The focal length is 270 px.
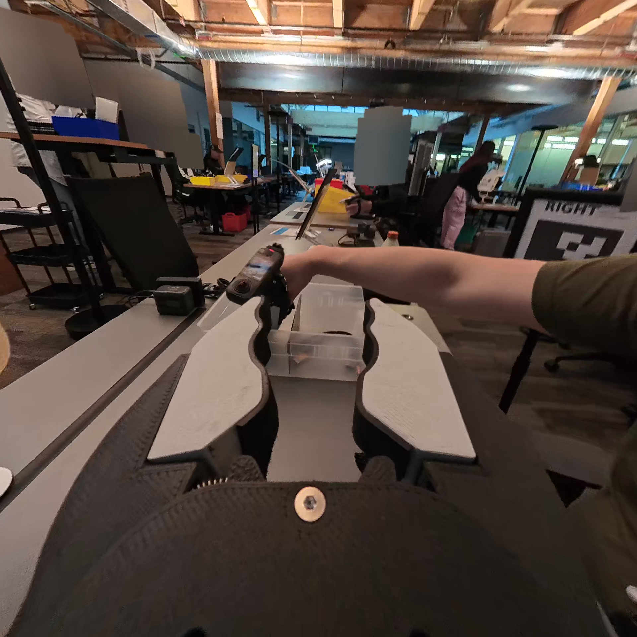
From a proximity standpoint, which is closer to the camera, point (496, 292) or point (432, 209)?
point (496, 292)

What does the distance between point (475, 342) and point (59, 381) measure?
214.1cm

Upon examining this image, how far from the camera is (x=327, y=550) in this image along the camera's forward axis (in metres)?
0.044

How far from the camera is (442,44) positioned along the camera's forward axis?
4.386 meters

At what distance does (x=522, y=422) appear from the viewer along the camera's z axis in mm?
1307

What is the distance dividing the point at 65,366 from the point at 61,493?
10.35 inches

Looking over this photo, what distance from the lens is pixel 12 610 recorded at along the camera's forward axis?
0.701ft

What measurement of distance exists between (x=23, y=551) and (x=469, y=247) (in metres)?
5.201

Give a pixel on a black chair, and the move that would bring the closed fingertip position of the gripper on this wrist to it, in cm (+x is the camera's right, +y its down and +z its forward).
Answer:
[138,227], offset (-60.8, -29.7, 75.8)

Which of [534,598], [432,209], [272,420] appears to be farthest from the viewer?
[432,209]

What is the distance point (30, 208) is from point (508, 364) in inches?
131.70

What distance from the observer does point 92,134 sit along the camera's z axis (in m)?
1.739

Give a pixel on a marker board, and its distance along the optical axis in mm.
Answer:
(572, 238), 600 mm

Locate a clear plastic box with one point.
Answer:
[327,330]

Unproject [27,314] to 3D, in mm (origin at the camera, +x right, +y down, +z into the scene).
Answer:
(-2109, -30, 1936)

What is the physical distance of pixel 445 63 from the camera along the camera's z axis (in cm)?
453.4

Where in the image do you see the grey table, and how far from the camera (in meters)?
(86, 372), 0.455 meters

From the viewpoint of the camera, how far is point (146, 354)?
50.7 cm

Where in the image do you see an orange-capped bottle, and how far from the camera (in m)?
[391, 238], 0.924 m

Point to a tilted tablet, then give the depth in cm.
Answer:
(317, 203), 104.3 cm

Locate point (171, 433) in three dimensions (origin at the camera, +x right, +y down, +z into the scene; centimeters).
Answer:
(-3.6, 2.9, 6.6)

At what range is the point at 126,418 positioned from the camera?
0.070 meters

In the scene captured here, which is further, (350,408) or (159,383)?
(350,408)
